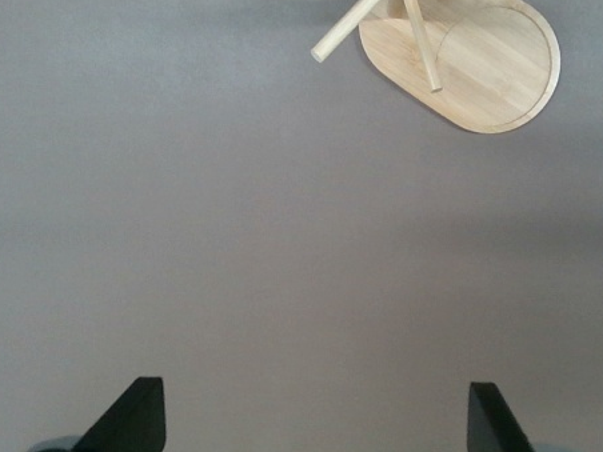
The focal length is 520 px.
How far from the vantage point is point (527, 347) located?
1.972 ft

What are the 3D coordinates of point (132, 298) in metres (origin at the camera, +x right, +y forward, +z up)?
(-0.202, 0.646, -0.087)

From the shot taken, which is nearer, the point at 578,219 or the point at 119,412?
the point at 119,412

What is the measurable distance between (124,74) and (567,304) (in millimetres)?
565

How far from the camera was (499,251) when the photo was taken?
1.887 feet

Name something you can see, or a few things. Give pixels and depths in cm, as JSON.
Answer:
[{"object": "rack", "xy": [470, 38], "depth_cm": 51.2}]

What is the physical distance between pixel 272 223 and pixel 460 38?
28.6cm

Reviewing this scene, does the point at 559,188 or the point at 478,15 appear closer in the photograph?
the point at 478,15

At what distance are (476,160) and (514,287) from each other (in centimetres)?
15.7

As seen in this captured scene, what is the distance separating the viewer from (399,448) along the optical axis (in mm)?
659

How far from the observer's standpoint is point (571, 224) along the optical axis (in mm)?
556

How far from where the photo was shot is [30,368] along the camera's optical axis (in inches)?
27.18

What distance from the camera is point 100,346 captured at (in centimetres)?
67.0

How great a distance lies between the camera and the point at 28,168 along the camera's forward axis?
2.028ft

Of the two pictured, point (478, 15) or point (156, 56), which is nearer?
point (478, 15)

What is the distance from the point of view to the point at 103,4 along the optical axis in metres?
0.559

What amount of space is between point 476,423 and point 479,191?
456 millimetres

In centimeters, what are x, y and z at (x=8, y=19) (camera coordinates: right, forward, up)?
(-31.2, 57.6, 22.2)
